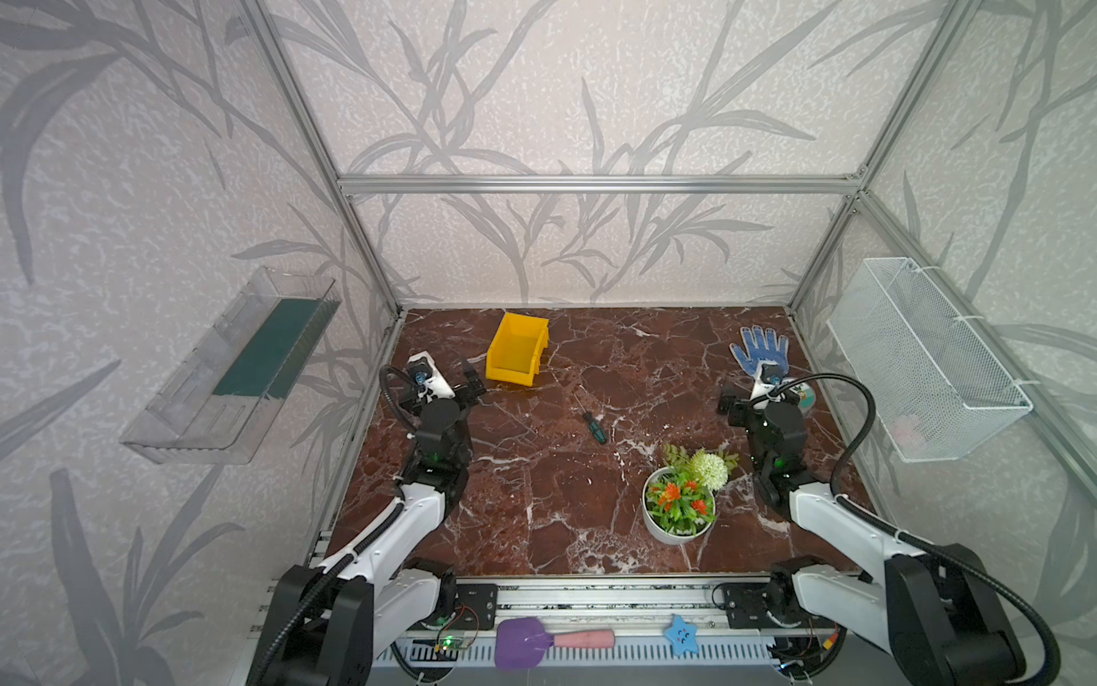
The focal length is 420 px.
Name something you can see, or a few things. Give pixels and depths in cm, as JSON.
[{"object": "white wire mesh basket", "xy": [931, 400], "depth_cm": 78.4}, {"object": "white pot with flowers", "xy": [678, 498], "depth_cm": 68.9}]
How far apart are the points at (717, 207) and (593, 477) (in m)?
0.713
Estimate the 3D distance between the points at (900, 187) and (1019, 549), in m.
0.686
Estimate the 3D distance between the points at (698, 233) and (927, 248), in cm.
47.3
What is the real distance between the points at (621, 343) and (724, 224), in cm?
40.4
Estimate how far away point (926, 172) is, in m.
0.823
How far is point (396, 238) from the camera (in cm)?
109.5
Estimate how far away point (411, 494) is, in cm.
58.0
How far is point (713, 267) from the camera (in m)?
1.183
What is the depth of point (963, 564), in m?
0.433
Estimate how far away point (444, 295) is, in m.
1.253
